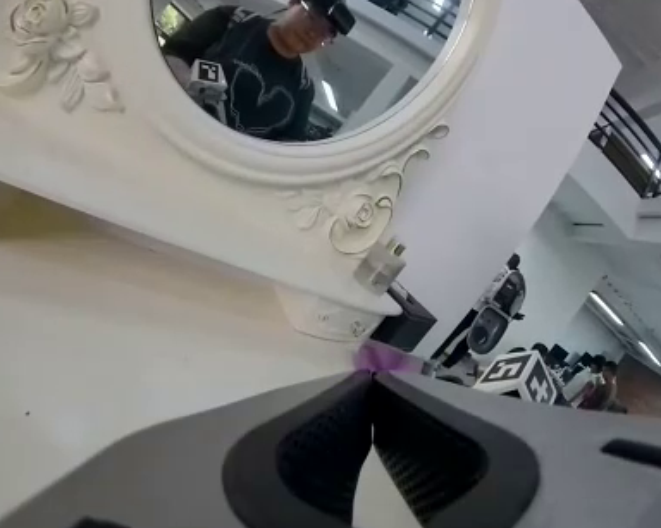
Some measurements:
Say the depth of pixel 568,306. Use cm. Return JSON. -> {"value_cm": 296.3}
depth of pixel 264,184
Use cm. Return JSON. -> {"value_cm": 34.4}
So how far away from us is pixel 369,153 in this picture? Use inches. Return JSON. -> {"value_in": 14.9}
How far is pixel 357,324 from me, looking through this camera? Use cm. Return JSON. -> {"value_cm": 41.2}
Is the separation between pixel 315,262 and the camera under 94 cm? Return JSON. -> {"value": true}
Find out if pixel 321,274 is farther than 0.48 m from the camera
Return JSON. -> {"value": false}
